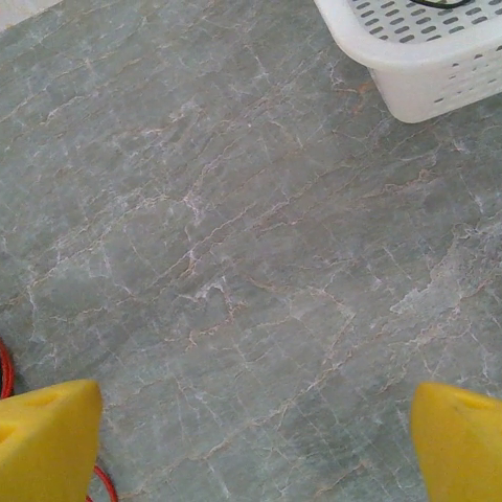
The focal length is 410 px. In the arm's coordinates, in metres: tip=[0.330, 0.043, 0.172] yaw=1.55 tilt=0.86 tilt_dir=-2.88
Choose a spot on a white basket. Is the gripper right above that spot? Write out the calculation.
White basket: at (434, 62)
Going straight down, the gripper lands at: (340, 402)
Offset right in the image ~ 0.061 m
Offset up in the image ~ 0.134 m
Image right, in the arm's axes = (cos(yaw), sin(yaw)) = (cos(1.55), sin(1.55)) = (0.021, 1.000)
Image up, in the arm's axes = (-sin(yaw), cos(yaw)) = (-1.000, 0.021)
Move = offset right * image right + offset up * image up = 0.061 * (0.021, 1.000) + 0.134 * (-1.000, 0.021) = (-0.133, 0.064) m
Goal = tip + move = (0.330, 0.043) + (-0.133, 0.064) = (0.197, 0.107) m
Distance to move = sqrt((-0.133)**2 + 0.064**2) = 0.148 m
Lined up (within 0.02 m)? 0.148 >= 0.02, so no
